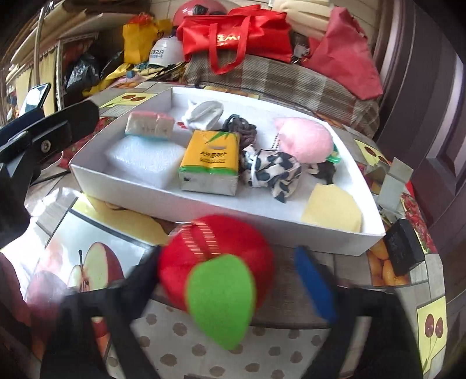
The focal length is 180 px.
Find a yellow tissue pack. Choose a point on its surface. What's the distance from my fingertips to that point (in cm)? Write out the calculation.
Where the fingertips would meet: pixel (232, 247), depth ≈ 12.9 cm
Yellow tissue pack: pixel (210, 159), depth ≈ 15.6 cm
Forward = object depth - fingertip depth = 15.6 - 12.9 = 2.7 cm
Right of the fingertips ≈ -2.0 cm
Down from the fingertips ≈ -7.0 cm
Distance = √(forward² + right² + down²) = √(2.7² + (-2.0)² + (-7.0)²) = 7.8 cm
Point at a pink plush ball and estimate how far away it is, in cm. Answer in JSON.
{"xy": [305, 138], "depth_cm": 17.0}
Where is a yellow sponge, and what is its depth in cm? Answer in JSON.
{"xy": [331, 208], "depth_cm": 14.6}
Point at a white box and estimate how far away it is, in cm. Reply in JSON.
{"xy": [175, 201], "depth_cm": 11.5}
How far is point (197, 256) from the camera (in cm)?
8.4
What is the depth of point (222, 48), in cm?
43.0
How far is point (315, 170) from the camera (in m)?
0.207
